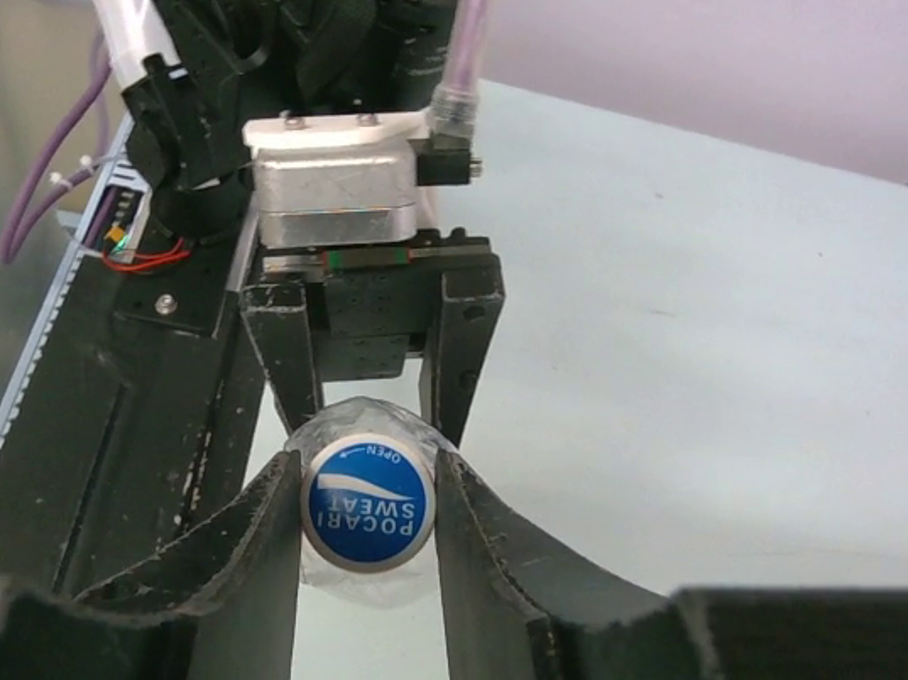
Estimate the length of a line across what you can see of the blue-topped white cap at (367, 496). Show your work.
Actual size ≈ 2.8 cm
Endpoints: (367, 433), (367, 570)
Size in the image = 570 - 433 = 137 px
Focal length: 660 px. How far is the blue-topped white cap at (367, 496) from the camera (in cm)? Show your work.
Depth = focal length × actual size / size in the image = 660 × 2.8 / 137 = 13.5 cm
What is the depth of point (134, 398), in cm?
44.3
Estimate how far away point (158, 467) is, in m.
0.426
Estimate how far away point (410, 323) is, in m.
0.261
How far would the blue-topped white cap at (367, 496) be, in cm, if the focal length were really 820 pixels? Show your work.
Depth = focal length × actual size / size in the image = 820 × 2.8 / 137 = 16.8 cm
